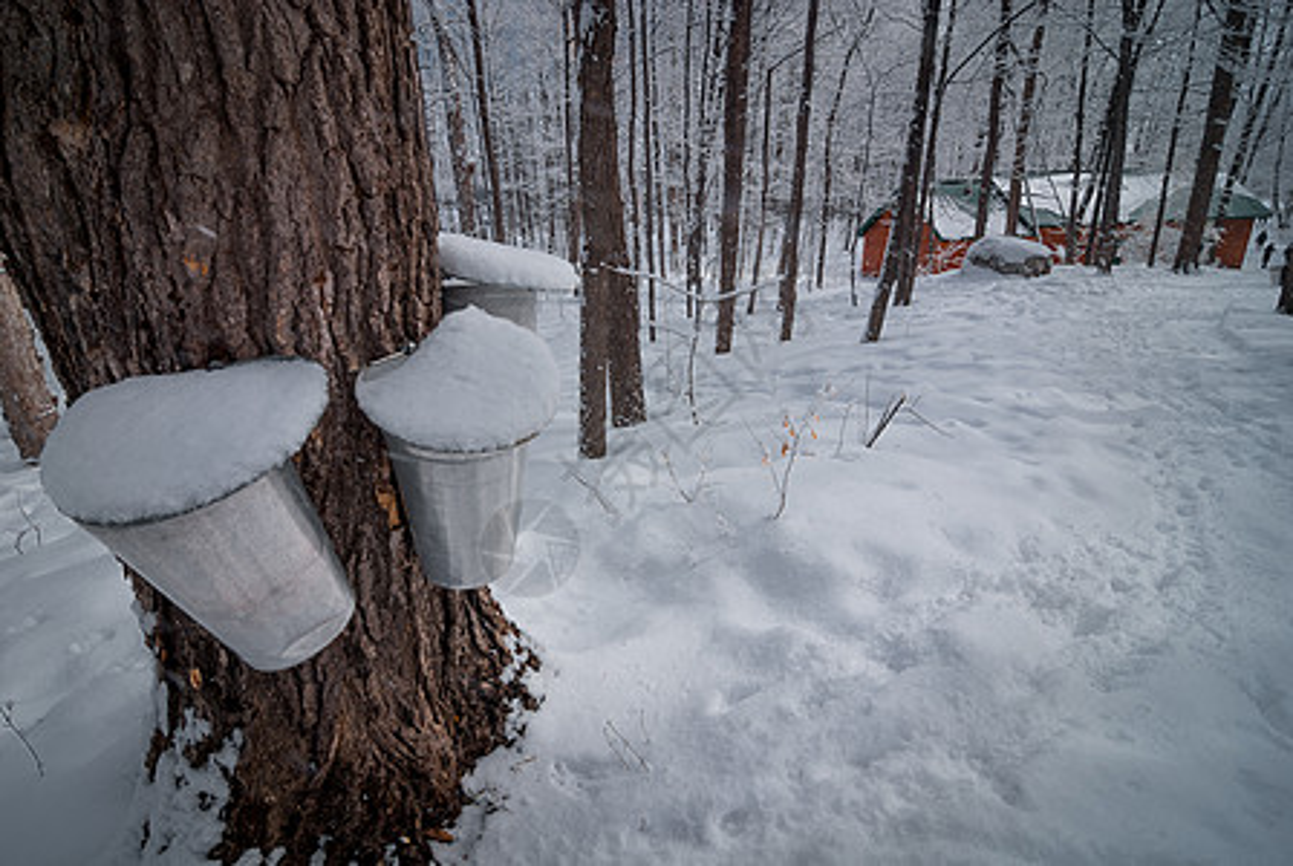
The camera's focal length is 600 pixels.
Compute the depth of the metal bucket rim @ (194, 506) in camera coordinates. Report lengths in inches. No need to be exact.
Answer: 24 in.
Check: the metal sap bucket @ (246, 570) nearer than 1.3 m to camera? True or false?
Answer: true
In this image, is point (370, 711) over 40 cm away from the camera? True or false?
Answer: true
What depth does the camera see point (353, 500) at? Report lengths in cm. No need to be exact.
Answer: It's 89 cm away.
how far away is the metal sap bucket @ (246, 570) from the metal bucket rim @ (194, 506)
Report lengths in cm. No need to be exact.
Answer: Around 15 cm.
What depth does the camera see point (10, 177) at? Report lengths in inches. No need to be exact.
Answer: It's 27 in away.
